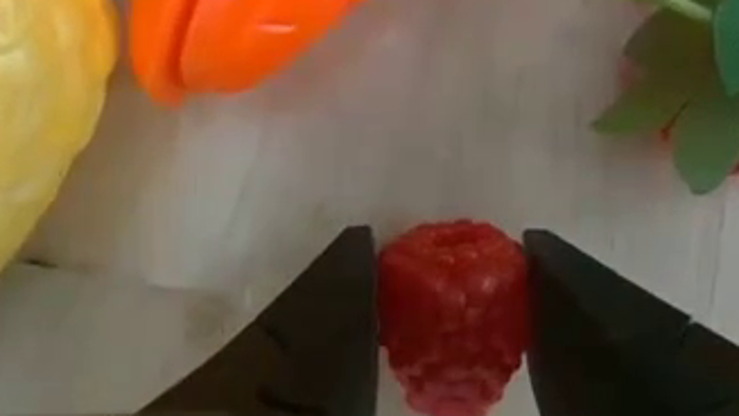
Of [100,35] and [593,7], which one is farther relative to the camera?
[593,7]

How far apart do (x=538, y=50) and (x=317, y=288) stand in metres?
0.056

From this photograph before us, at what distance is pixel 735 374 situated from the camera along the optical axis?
0.214 ft

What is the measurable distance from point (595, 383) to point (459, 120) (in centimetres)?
5.0

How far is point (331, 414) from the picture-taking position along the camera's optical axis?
63 mm

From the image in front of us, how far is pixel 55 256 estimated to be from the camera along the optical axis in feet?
0.373

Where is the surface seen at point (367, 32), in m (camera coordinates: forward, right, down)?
(0.114, 0.000, -0.028)

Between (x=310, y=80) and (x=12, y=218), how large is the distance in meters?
0.048

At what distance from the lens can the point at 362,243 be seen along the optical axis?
10.0 centimetres

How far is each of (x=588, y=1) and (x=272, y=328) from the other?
0.075m

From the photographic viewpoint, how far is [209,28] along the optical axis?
85 millimetres

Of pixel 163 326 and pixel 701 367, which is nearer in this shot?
pixel 701 367

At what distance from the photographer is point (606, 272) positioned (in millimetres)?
90

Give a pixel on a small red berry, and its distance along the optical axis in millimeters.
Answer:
[450, 317], 95 millimeters

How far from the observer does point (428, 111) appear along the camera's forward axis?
11.4 cm

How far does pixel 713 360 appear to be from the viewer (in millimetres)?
68

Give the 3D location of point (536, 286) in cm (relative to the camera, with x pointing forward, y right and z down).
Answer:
(9.5, 2.2, 1.0)

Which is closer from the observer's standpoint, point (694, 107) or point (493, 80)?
point (694, 107)
